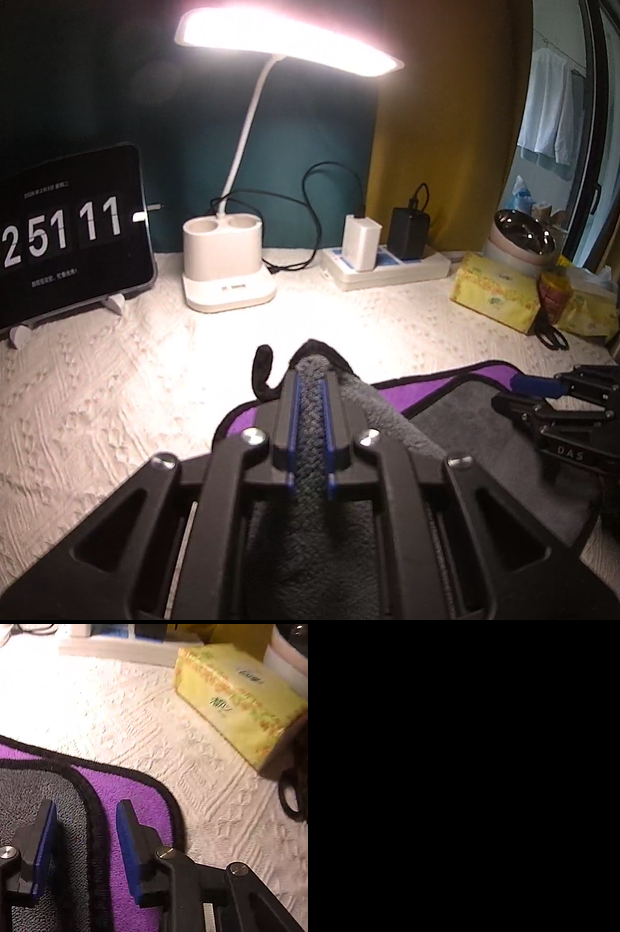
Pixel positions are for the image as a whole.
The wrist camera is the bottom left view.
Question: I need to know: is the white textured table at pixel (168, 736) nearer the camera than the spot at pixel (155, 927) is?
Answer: No.

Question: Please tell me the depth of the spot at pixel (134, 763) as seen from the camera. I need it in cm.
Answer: About 17.6 centimetres from the camera.

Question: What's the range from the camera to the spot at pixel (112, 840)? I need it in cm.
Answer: The camera is 13.3 centimetres from the spot at pixel (112, 840).

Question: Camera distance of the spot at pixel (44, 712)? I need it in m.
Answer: About 0.184 metres.

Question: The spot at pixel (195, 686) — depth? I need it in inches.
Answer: Roughly 8.4 inches.

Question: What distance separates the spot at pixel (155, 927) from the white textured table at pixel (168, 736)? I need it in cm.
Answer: Just about 14.3 centimetres.

